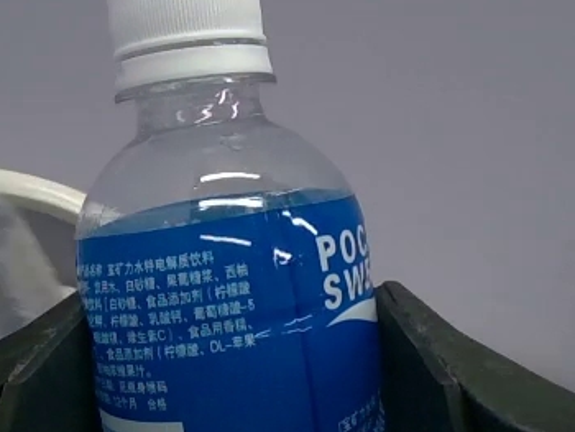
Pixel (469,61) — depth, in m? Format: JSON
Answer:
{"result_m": 0.549}
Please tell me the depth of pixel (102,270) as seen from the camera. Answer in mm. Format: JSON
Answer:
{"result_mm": 114}
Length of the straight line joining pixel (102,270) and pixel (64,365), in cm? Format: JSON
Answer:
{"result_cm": 2.4}
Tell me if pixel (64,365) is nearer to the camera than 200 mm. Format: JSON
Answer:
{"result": true}
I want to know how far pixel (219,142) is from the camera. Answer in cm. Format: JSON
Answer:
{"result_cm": 12.6}
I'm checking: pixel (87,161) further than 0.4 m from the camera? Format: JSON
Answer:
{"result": true}
